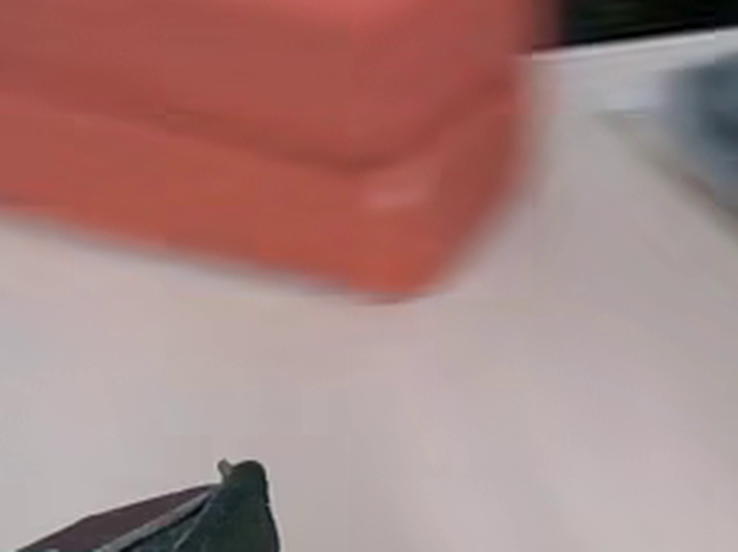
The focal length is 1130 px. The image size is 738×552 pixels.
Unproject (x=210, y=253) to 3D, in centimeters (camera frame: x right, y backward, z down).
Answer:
(-5.2, -39.7, -0.8)

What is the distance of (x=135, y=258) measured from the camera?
40.0 cm

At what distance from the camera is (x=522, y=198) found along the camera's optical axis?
16.13 inches

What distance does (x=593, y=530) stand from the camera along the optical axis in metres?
0.271

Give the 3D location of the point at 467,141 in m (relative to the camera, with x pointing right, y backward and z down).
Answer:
(0.033, -0.364, -0.043)

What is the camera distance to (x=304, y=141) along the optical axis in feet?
1.241

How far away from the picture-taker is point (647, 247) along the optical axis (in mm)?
376

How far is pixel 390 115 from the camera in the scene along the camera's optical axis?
0.357 metres

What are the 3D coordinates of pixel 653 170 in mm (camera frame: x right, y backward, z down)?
(107, -418, -41)

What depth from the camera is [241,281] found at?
0.381 m

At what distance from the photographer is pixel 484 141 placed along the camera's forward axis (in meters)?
0.377

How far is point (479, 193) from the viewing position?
0.384 metres
